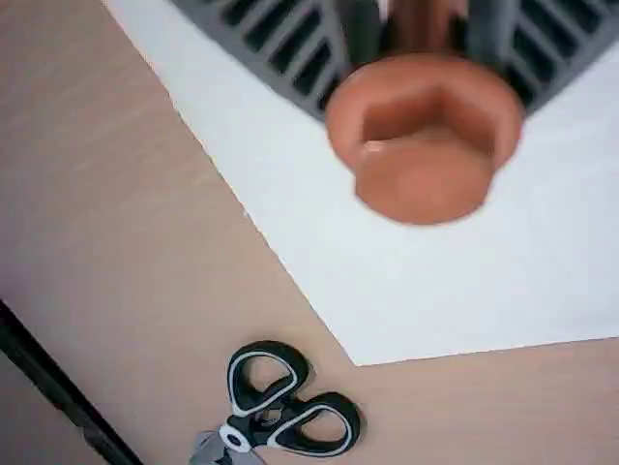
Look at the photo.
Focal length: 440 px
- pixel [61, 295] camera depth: 24.2 centimetres.
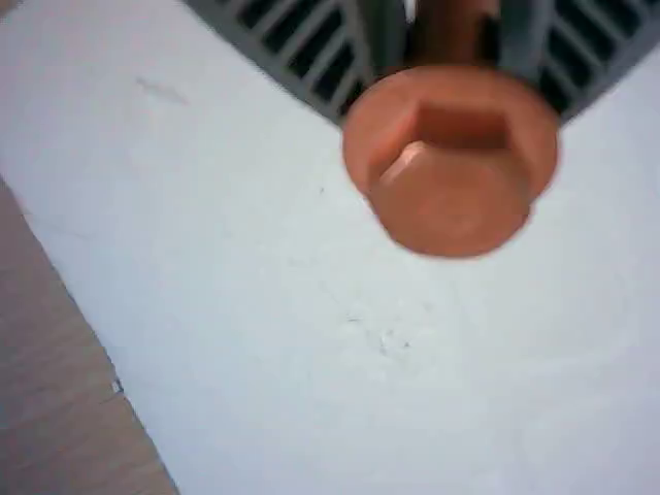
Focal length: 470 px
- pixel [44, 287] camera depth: 24.9 centimetres.
